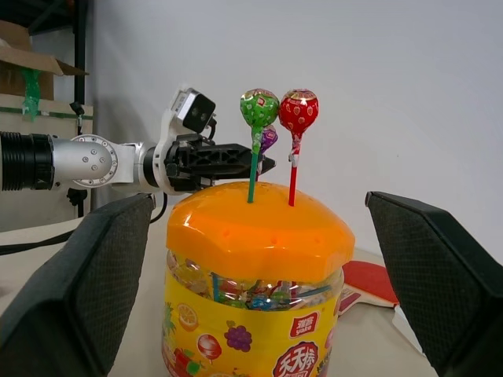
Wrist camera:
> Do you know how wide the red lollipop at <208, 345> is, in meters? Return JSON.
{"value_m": 0.018}
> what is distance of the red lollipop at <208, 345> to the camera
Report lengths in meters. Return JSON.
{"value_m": 0.215}
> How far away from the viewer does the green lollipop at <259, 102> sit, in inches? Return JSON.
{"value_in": 7.6}
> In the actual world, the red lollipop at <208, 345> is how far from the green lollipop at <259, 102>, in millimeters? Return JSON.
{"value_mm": 171}
